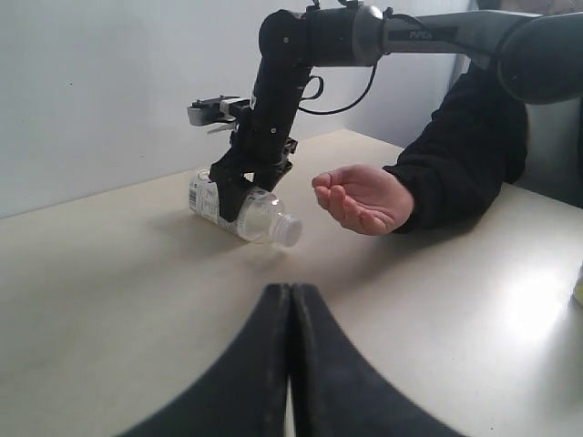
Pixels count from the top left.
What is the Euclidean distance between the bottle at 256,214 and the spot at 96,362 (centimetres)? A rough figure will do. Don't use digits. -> Twenty-five centimetres.
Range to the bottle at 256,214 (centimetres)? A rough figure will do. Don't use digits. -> Fifty-seven centimetres.
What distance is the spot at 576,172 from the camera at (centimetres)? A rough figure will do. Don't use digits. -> Eighty-four centimetres.
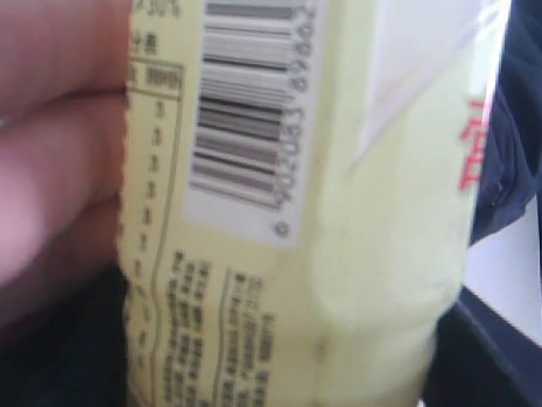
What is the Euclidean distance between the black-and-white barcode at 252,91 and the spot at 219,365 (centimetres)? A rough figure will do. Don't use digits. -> Four centimetres.
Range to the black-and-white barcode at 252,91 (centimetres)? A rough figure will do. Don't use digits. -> Eight centimetres.
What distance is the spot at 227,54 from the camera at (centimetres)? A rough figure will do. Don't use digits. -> Eight centimetres.
